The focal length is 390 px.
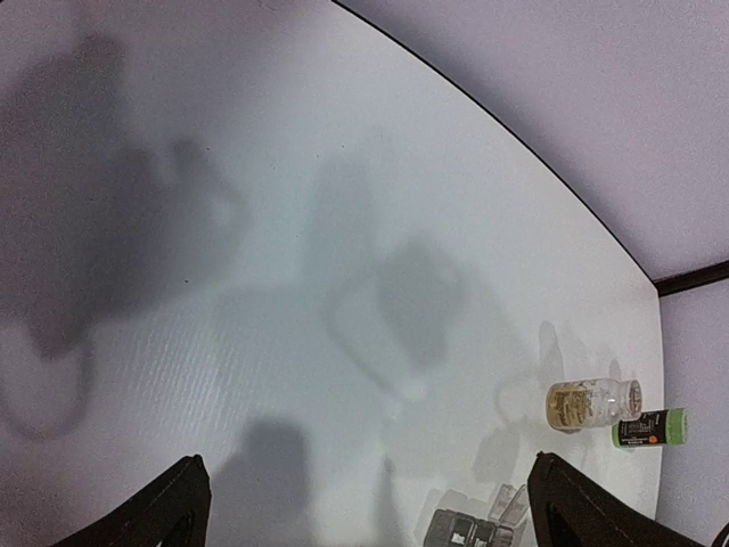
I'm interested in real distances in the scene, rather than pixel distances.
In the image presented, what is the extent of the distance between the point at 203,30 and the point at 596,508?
35.9 centimetres

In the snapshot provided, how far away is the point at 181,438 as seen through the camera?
7.31 inches

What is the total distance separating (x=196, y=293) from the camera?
213 mm

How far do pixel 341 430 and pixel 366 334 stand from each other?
6.7 cm

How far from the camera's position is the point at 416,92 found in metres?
0.372

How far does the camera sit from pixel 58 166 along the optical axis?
18.1 centimetres

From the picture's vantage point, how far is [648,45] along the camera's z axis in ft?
1.018

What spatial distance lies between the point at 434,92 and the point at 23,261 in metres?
0.402

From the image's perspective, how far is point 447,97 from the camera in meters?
0.402

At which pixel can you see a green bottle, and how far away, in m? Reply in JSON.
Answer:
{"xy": [652, 427], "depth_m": 0.380}

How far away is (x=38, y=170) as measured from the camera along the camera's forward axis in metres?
0.173

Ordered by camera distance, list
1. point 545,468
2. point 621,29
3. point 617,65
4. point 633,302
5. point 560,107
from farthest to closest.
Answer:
point 633,302, point 560,107, point 617,65, point 621,29, point 545,468

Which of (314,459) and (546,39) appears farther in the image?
(546,39)

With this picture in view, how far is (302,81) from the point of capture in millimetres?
297

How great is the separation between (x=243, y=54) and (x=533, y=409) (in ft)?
1.367

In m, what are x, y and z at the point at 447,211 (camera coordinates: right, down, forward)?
(0.083, -0.057, 0.345)

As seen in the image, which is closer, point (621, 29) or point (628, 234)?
point (621, 29)

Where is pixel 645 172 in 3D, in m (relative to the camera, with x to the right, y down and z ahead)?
(0.455, -0.160, 0.484)
